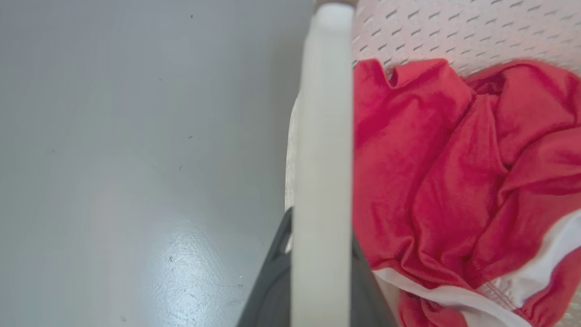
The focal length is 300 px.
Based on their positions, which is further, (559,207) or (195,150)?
(195,150)

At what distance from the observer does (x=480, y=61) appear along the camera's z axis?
0.567 feet

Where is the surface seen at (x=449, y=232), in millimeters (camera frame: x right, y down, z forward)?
(100, 43, 171)

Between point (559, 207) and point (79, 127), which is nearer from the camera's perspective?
point (559, 207)

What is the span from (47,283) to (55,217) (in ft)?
0.15

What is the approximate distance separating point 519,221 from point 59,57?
32.4 centimetres

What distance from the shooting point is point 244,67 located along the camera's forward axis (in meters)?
0.22

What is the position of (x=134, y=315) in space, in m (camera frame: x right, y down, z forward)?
(-0.109, 0.106, 0.206)

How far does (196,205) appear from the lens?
21.1cm

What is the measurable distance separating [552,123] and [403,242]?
0.12 m

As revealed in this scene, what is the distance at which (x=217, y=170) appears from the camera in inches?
8.42

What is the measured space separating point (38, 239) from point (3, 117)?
0.290 ft

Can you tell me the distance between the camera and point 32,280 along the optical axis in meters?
0.20

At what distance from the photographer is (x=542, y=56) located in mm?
162

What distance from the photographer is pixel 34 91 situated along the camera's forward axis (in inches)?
8.44

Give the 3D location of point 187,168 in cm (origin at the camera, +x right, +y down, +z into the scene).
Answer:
(-7.2, 0.4, 21.1)

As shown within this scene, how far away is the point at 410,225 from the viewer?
0.18 meters

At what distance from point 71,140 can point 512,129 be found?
0.29 meters

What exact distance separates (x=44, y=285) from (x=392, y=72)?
0.892ft

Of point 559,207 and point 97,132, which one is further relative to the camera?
point 97,132

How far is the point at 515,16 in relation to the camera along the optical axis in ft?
0.45
